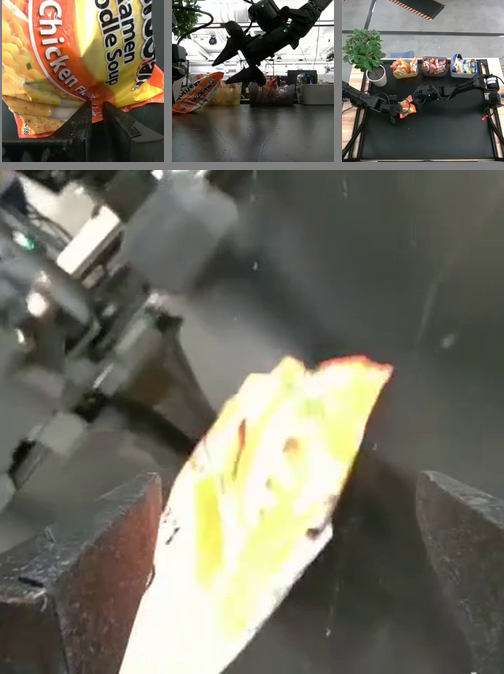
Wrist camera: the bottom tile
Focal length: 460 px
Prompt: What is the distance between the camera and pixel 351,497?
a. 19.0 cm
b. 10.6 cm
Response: a. 19.0 cm

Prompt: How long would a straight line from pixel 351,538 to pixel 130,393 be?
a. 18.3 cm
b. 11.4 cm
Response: b. 11.4 cm

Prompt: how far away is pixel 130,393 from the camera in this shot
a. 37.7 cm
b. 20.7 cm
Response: b. 20.7 cm

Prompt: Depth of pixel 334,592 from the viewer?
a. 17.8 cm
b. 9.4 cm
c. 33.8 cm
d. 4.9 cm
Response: a. 17.8 cm

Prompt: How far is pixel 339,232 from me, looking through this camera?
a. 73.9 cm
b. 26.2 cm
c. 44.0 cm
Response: b. 26.2 cm

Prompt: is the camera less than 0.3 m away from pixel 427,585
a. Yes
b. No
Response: a. Yes

